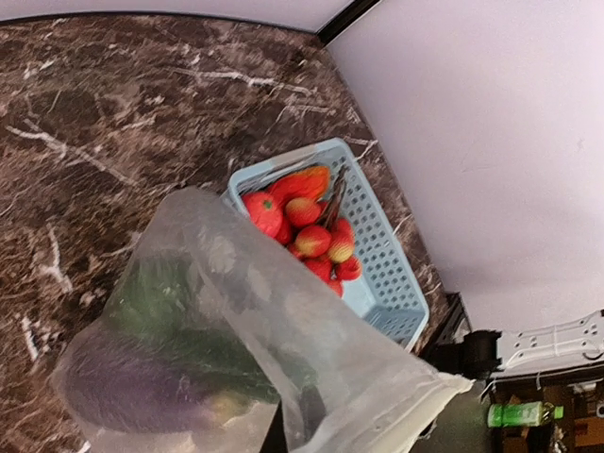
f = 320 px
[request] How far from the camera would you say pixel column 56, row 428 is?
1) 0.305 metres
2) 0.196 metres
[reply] 2) 0.196 metres
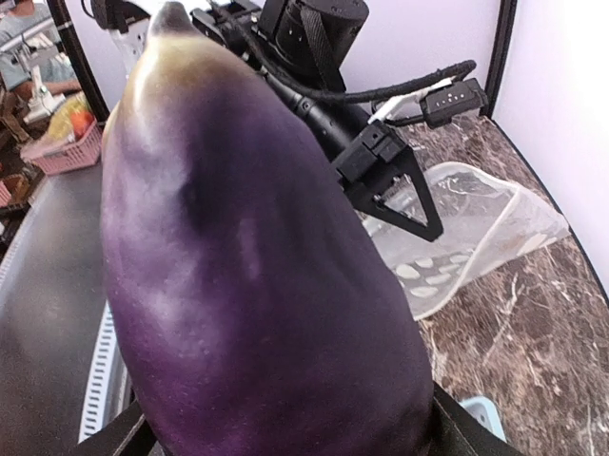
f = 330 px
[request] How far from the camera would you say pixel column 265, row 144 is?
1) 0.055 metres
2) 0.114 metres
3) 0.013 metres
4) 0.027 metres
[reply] 1) 0.055 metres
